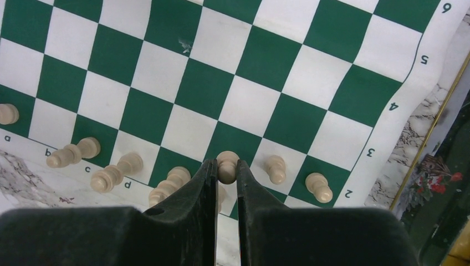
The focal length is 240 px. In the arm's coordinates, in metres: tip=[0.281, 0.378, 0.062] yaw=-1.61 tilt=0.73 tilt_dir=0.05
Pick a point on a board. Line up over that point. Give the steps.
Board: at (185, 80)
Spot straight below the gripper: (234, 150)
Offset right in the picture ~ -0.037 m
Offset up in the picture ~ 0.056 m
Picture right, in the arm's axes = (cos(yaw), sin(yaw)) = (cos(-1.61), sin(-1.61)) = (-0.039, -0.999)
Picture up, in the arm's axes = (-sin(yaw), cos(yaw)) = (0.999, -0.039)
Move = offset right * picture right + offset up * picture up = -0.037 * (-0.039, -0.999) + 0.056 * (0.999, -0.039) = (0.057, 0.035) m
New position = tip + move = (0.281, 0.378) + (0.057, 0.035) = (0.338, 0.413) m
Length of the move = sqrt(0.057**2 + 0.035**2) = 0.067 m
Lined up before the move (within 0.02 m)? 0.067 >= 0.02, so no
